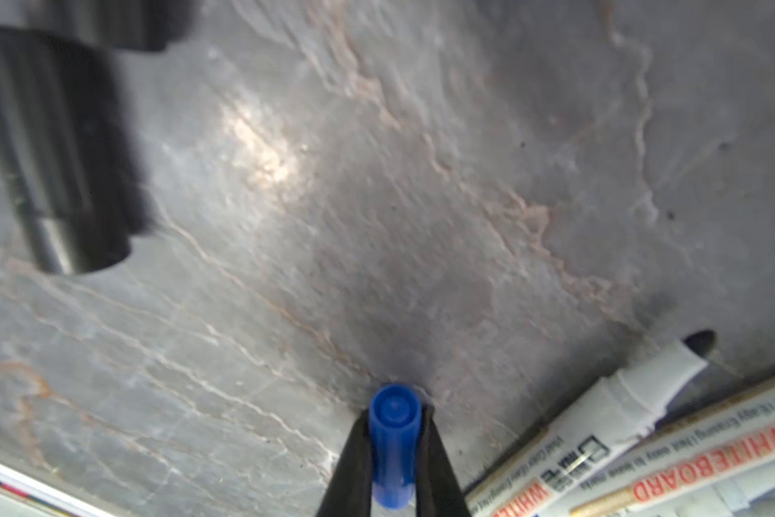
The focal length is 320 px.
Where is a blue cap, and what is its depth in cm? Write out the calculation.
Location: (396, 404)
Endpoints: (372, 446), (416, 446)
Apparent size = 416 - 372 = 44 px
True size ≈ 1.1 cm
Depth = focal length · true size / apparent size = 320 · 1.1 / 44 = 8.0 cm
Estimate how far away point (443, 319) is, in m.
0.076
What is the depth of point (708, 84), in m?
0.052
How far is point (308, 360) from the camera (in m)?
0.084
